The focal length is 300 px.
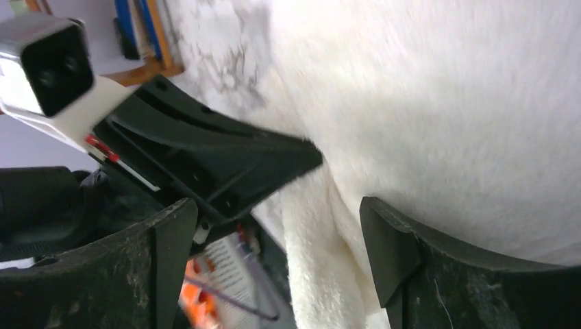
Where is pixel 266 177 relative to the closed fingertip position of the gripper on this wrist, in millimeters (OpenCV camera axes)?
(-10, -12, 41)

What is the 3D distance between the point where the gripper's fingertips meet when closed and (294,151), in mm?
40

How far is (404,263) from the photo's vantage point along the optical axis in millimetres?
95

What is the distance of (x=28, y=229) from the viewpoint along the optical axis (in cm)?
18.8

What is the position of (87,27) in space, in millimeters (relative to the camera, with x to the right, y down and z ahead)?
(-297, -202, 424)

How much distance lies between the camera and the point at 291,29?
150 mm

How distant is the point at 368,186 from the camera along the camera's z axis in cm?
15.0

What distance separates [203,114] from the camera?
0.190 m

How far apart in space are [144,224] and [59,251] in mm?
174

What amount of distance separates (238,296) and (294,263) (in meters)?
0.495

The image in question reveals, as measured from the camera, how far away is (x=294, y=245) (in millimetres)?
172

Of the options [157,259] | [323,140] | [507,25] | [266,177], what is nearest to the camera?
[507,25]

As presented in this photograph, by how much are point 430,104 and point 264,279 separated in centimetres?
47.4

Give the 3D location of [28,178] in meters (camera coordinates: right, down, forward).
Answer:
(-0.173, 0.008, 0.192)

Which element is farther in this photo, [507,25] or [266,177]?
[266,177]

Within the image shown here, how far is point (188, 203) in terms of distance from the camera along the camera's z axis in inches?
5.31

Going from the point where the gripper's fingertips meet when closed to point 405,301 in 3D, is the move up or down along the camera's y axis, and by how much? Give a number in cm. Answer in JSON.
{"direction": "down", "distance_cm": 2.5}

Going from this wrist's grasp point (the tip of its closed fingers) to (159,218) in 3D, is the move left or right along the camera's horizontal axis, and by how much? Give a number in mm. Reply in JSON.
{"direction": "left", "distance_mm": 44}

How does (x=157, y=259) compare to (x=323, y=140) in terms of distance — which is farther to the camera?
(x=323, y=140)

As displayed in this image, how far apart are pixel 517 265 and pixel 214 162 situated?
160mm

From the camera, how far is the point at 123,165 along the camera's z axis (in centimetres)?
17.1

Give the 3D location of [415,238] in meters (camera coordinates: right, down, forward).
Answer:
(0.037, 0.022, 0.090)

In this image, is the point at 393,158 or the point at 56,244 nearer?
the point at 393,158

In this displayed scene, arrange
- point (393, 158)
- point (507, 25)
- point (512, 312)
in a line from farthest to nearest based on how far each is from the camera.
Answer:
point (393, 158)
point (507, 25)
point (512, 312)

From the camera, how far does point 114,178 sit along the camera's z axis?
0.177 metres

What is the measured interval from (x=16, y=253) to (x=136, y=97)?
0.442 ft

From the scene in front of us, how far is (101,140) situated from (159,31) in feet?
1.185
